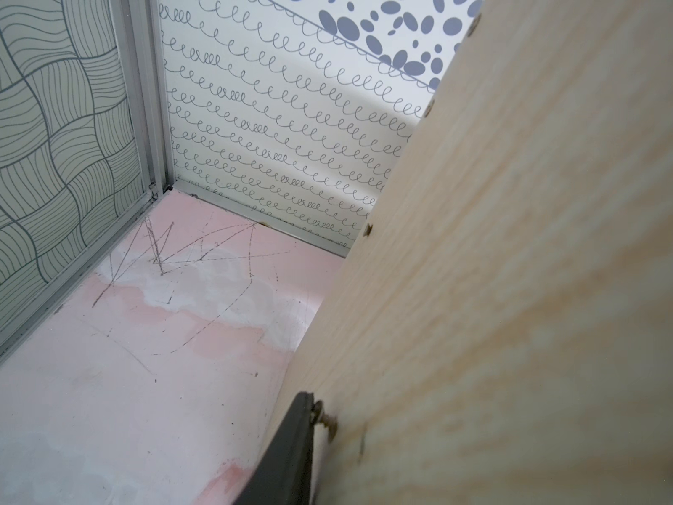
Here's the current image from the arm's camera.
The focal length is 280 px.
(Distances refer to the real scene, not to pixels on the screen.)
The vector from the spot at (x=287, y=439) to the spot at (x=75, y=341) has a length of 33.2 centimeters.
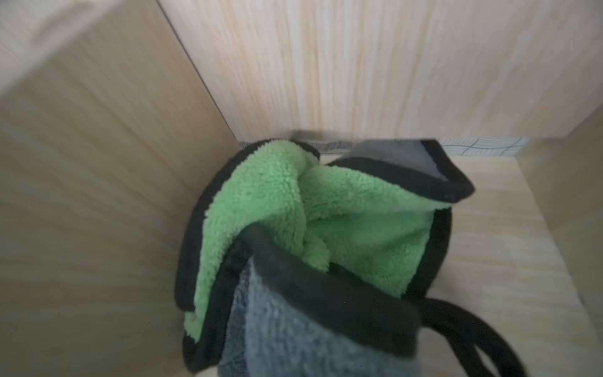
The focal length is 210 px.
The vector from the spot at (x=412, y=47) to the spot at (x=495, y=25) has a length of 2.6 centimeters.
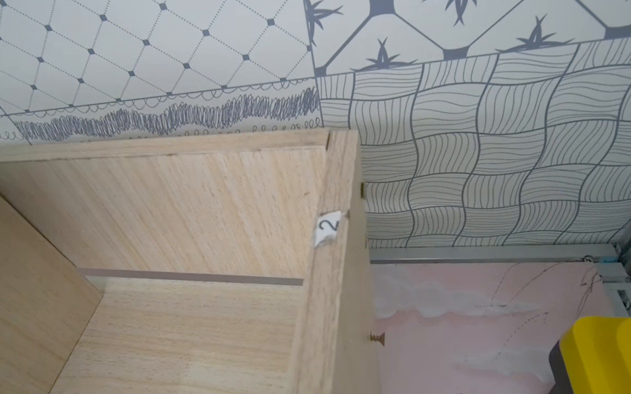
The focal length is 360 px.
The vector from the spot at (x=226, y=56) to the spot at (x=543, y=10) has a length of 29.6 centimeters.
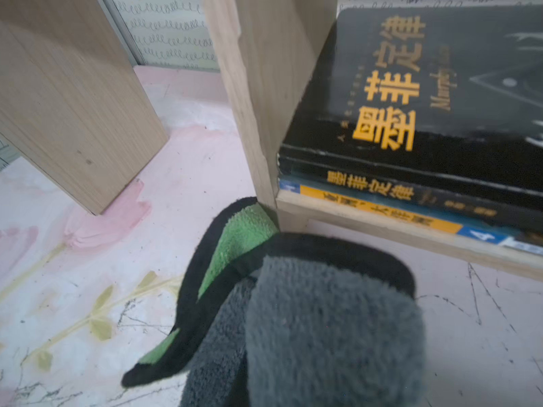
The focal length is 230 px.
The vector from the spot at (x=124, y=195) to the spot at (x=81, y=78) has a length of 13.7 centimeters.
